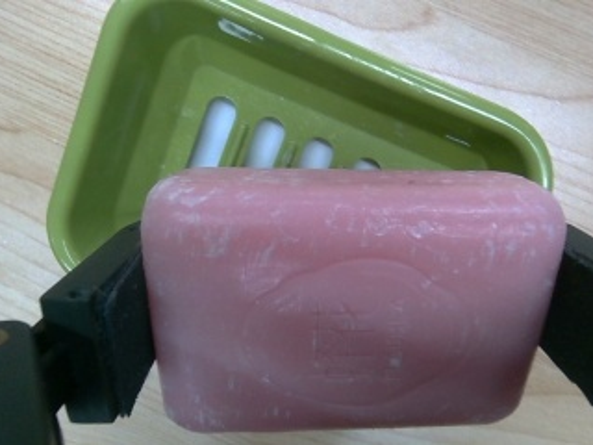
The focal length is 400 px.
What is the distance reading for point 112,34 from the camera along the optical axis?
10.5 centimetres

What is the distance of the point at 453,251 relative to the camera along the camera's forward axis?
63 millimetres

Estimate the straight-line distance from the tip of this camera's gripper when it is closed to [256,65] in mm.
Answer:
62

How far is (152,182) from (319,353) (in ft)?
0.303

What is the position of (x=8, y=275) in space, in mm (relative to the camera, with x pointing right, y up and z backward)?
(-110, -20, -160)

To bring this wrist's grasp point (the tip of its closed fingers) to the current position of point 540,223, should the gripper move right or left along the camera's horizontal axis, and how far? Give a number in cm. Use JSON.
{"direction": "right", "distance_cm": 2.4}

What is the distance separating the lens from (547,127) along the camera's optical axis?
134 millimetres

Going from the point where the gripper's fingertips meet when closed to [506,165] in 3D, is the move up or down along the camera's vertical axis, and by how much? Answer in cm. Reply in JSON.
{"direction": "up", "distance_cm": 2.3}

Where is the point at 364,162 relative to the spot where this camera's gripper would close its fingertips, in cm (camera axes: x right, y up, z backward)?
(0.7, 2.6, -1.8)

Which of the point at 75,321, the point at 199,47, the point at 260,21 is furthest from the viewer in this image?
the point at 199,47

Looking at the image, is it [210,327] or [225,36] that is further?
[225,36]

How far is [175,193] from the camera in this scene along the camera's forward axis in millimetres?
65

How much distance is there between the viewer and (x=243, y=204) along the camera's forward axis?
0.063 metres

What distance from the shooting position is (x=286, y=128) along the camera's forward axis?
5.16 inches

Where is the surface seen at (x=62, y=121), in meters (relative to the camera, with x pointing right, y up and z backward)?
(-0.083, 0.036, -0.147)

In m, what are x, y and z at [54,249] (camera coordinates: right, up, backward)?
(-0.068, -0.008, -0.116)

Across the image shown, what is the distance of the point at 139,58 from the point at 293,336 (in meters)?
0.091

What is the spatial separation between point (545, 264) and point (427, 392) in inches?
1.20

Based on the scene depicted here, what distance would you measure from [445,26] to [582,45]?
0.047 m

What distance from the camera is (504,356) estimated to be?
7.0 cm

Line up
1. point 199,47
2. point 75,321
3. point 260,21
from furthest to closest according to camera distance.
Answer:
point 199,47, point 260,21, point 75,321

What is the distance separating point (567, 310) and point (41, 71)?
17.2 centimetres

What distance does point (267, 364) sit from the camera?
7.1 cm

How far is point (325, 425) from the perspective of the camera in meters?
0.074

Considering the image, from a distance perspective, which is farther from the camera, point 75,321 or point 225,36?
point 225,36

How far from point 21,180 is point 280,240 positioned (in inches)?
5.29

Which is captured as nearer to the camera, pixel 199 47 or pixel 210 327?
pixel 210 327
